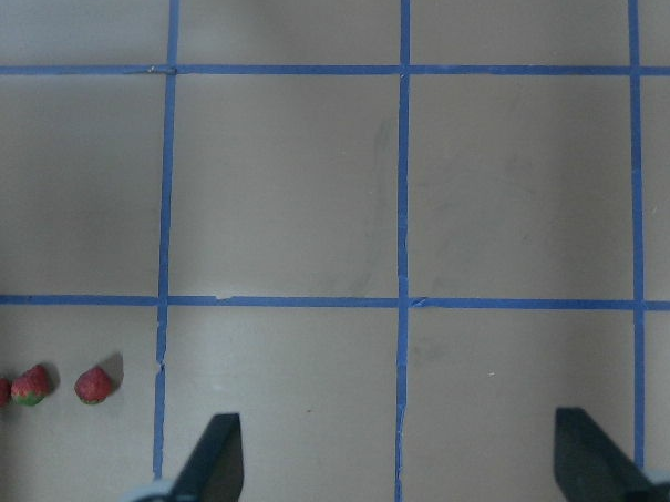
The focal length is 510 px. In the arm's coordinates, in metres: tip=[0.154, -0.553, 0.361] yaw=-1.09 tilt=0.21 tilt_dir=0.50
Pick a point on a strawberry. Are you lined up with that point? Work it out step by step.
Strawberry: at (94, 386)
Going straight down, the gripper lands at: (375, 333)
Error right in the image ≈ -0.270 m
Error up in the image ≈ -0.043 m
Image right, in the arm's axes = (cos(yaw), sin(yaw)) = (cos(-1.09), sin(-1.09)) = (0.462, -0.887)
Image up, in the arm's axes = (-sin(yaw), cos(yaw)) = (0.887, 0.462)
Move = error right × image right + error up × image up = -0.270 × (0.462, -0.887) + (-0.043) × (0.887, 0.462) = (-0.163, 0.220) m
Goal = tip + move = (0.154, -0.553) + (-0.163, 0.220) = (-0.009, -0.333) m
Distance to move = √((-0.163)² + 0.220²) = 0.274 m
Lined up (within 0.02 m)? 0.274 ≥ 0.02, so no
